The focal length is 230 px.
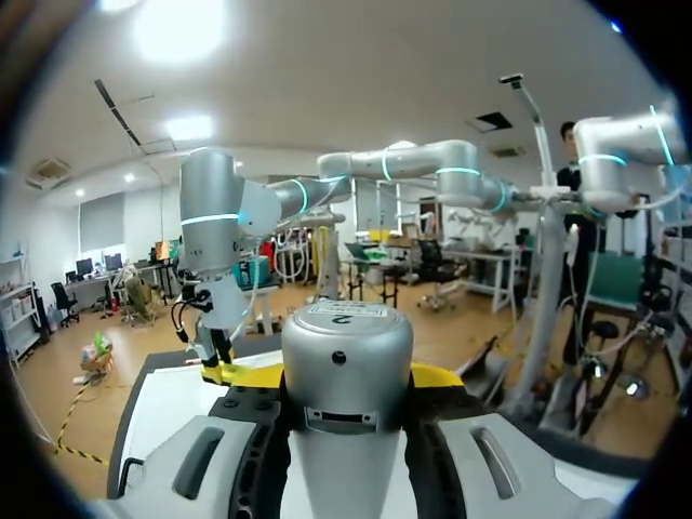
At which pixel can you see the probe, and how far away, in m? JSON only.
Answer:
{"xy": [346, 401], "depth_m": 0.068}

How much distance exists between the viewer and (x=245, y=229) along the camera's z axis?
0.37 metres

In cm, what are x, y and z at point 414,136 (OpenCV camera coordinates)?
(103.9, -215.6, 323.1)

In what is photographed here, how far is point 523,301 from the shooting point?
8.372 feet

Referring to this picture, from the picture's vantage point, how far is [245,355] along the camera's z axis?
1.766 ft

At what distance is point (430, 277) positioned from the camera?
10.009 feet

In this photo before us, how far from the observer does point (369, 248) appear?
488.0 cm

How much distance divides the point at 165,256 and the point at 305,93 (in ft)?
12.88

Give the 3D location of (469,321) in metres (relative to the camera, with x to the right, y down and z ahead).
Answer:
(1.366, 0.624, 2.350)

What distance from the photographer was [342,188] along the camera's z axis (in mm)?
688

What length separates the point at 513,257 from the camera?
2.57 m

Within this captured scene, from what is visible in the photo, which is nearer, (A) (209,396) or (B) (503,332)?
(A) (209,396)

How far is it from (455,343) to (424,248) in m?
1.71

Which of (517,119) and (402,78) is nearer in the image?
(402,78)

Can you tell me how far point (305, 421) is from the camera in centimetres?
7.2

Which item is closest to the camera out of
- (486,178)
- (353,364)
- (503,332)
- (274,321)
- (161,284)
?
(353,364)

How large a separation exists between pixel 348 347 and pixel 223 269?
310mm

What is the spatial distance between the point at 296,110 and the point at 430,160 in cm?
262.8
